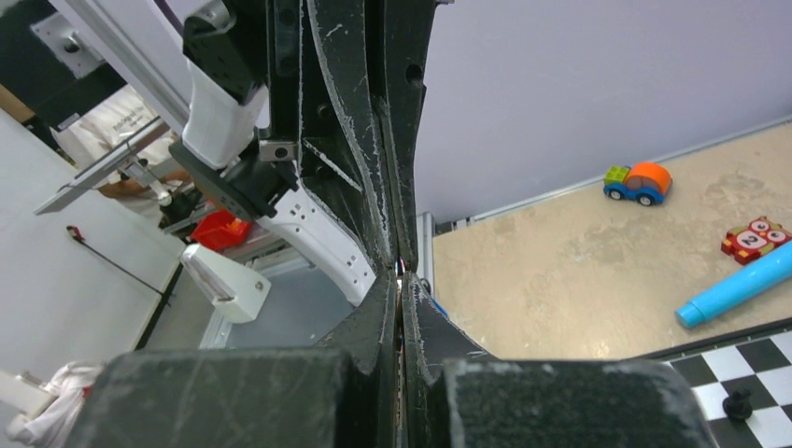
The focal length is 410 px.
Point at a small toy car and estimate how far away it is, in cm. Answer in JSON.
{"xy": [639, 182], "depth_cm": 65.9}
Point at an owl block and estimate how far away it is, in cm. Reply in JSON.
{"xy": [755, 238], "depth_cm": 53.6}
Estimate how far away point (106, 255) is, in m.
2.533
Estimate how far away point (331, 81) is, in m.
0.149
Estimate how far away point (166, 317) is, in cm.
266.9
